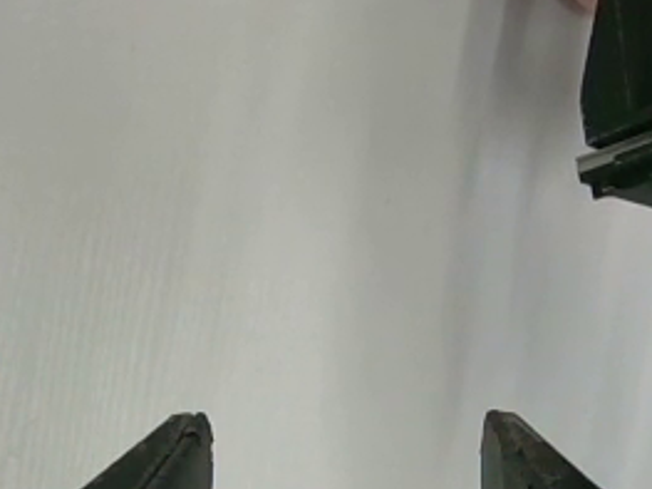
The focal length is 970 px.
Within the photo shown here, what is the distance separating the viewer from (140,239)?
28.1cm

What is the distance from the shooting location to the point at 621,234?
0.565 m

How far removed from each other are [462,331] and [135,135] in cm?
21.1

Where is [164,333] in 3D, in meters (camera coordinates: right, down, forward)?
(-0.049, 0.027, 0.294)

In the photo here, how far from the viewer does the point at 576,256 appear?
1.714 ft

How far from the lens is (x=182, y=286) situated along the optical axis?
0.974 ft

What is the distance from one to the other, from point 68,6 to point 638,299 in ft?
1.486

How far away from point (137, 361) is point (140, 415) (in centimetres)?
1.8

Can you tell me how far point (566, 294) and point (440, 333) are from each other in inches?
4.94

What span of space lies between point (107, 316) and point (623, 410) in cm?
44.2

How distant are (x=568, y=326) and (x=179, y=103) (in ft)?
1.032

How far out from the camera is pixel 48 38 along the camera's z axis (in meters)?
0.247

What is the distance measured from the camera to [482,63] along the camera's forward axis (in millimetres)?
410

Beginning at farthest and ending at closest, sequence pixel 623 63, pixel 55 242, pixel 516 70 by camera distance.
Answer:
pixel 516 70, pixel 623 63, pixel 55 242

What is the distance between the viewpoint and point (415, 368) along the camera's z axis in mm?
411

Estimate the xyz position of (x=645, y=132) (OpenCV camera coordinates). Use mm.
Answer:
(113, -39, 345)

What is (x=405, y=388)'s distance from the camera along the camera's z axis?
409 millimetres

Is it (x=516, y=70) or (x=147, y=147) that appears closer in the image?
(x=147, y=147)

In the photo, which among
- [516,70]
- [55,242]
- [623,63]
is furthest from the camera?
[516,70]

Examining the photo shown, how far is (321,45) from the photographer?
0.329 m

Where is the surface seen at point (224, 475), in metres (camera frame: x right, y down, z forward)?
(-0.035, 0.079, 0.327)

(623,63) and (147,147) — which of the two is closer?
(147,147)
